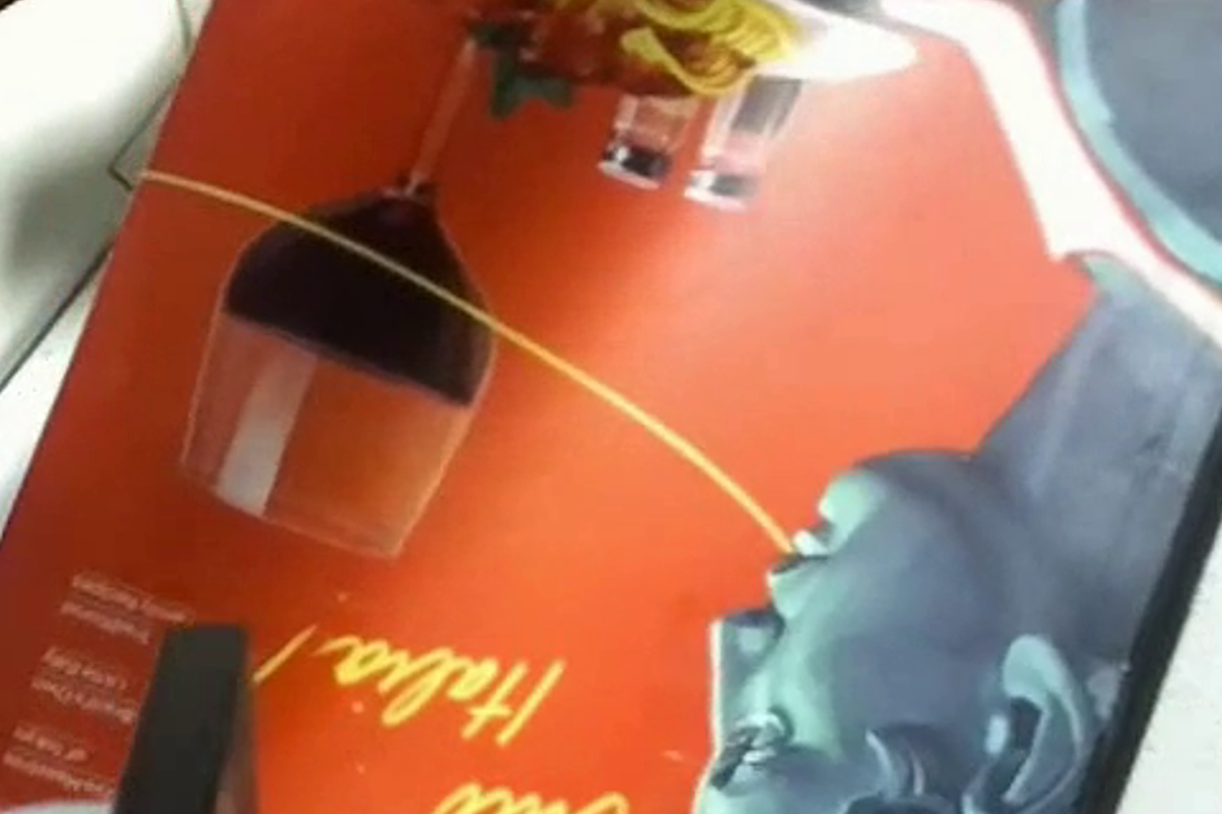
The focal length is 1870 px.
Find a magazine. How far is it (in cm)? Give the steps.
Pixel: (655, 390)
Edges: (110, 267), (1174, 623)
Size in pixels = sqrt((1174 - 110)^2 + (623 - 267)^2) = 1122 px
True size: about 21.9 cm
Depth = focal length * true size / size in pixels = 1870 * 21.9 / 1122 = 36.5 cm
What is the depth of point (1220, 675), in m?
0.306
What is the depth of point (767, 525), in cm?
36.3
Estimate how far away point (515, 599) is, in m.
0.389
